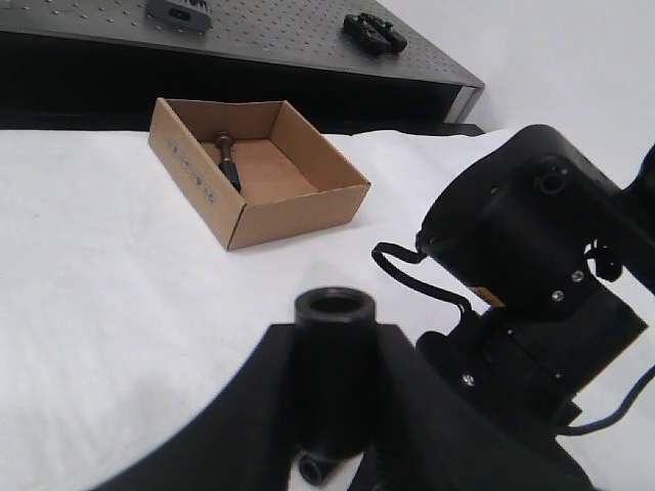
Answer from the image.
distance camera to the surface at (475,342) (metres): 0.24
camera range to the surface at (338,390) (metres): 0.10
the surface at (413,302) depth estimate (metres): 0.45
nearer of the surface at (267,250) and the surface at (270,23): surface at (267,250)
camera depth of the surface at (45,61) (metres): 0.45
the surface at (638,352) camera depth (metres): 0.53
